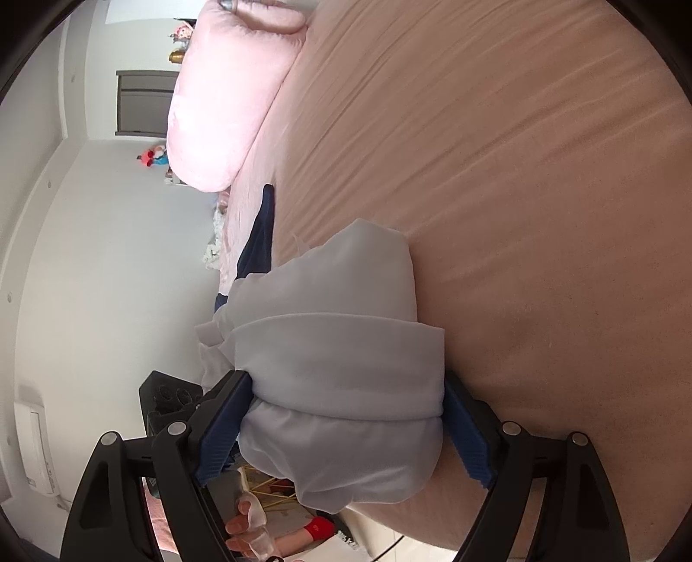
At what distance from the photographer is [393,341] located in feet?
0.306

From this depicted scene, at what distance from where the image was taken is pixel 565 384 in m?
0.061

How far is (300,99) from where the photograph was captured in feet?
1.218

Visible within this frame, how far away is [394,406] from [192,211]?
2.513 m

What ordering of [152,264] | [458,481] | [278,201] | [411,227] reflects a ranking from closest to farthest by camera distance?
1. [458,481]
2. [411,227]
3. [278,201]
4. [152,264]

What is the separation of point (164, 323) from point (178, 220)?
0.903 metres

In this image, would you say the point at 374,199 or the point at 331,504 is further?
the point at 374,199

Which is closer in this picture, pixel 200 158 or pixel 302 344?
pixel 302 344

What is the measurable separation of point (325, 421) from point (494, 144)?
13.1 centimetres

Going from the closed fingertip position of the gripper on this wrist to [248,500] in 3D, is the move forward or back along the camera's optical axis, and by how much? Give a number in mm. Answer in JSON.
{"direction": "forward", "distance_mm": 43}

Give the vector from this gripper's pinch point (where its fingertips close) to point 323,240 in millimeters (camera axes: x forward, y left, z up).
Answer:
(92, 20, 87)

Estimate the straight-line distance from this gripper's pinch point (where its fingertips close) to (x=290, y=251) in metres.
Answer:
0.195

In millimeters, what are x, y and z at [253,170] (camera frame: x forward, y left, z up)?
(669, 268, 370)

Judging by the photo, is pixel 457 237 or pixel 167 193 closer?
pixel 457 237

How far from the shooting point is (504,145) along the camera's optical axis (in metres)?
0.084

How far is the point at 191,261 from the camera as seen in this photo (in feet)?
6.286

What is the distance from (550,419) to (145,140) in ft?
10.997

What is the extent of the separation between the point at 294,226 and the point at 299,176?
0.224 feet

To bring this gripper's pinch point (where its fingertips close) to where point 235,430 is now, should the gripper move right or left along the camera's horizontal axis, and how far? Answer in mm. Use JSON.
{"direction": "left", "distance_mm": 43}

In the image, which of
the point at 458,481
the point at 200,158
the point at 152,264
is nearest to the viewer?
the point at 458,481

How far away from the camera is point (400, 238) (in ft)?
0.389

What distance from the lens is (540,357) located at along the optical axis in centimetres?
7.1

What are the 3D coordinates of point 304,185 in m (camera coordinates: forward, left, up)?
(0.279, 0.047, 0.128)

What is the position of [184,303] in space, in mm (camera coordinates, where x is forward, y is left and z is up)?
(1824, 1269, -28)

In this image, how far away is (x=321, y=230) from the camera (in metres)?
0.229

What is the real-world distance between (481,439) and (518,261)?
0.204 ft

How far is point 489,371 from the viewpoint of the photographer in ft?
0.289
